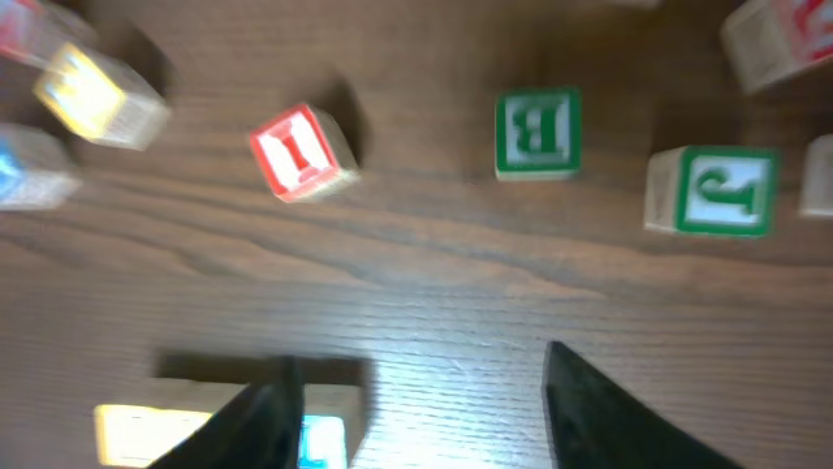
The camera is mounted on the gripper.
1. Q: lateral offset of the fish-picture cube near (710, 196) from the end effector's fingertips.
Something like 10.4 centimetres to the right.
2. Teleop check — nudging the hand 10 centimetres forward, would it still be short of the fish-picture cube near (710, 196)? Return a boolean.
false
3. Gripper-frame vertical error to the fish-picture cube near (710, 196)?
It's 2.2 centimetres up.
